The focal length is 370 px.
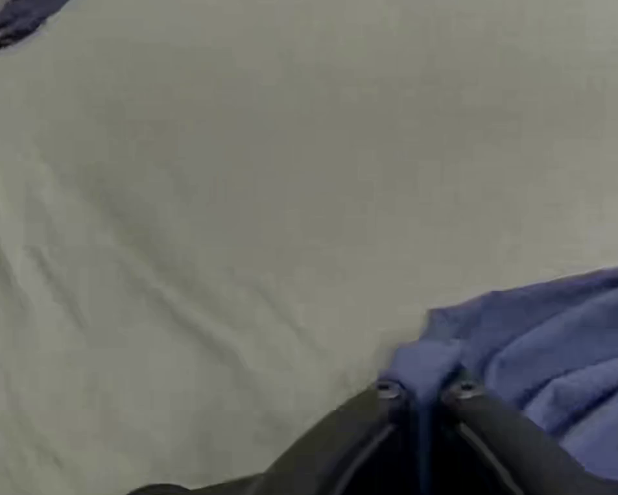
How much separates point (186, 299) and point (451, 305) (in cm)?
13.9

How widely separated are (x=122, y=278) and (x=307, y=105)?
0.178 metres

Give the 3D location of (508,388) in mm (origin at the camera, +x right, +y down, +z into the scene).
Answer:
(72, 56, 120)

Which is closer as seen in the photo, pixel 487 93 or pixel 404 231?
pixel 404 231

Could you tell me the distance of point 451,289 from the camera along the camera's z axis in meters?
0.178

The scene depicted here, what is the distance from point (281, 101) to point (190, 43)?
17.5 cm

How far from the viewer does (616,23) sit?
32.3 centimetres

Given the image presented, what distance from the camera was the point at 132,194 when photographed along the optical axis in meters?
0.243

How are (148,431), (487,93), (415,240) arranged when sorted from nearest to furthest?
(148,431)
(415,240)
(487,93)

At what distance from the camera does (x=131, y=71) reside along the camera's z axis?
341 millimetres

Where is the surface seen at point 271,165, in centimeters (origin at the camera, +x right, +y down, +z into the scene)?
(-2.6, -5.2, 23.9)

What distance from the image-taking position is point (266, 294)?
0.633 ft

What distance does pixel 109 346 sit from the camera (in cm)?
18.8

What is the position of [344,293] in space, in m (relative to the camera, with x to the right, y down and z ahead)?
(0.017, 0.023, 0.187)

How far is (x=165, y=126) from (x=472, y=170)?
0.774ft

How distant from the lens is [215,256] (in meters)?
0.209

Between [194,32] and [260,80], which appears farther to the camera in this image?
[194,32]

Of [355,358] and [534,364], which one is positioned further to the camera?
[355,358]

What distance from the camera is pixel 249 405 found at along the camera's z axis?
0.542 ft

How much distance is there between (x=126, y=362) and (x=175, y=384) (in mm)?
33

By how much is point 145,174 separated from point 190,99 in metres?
0.084

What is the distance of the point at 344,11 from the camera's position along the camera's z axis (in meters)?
0.365

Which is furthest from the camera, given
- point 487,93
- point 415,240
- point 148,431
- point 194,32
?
point 194,32
